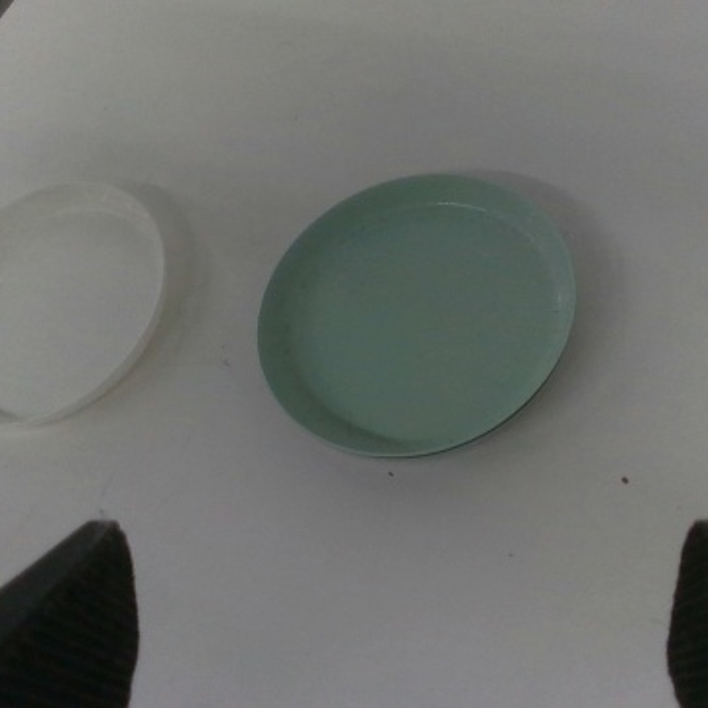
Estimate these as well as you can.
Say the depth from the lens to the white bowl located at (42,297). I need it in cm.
I'd say 62.2 centimetres.
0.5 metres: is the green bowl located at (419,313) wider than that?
No
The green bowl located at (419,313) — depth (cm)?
Around 52.5 centimetres.
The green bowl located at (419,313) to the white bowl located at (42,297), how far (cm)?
Just about 27.5 centimetres.
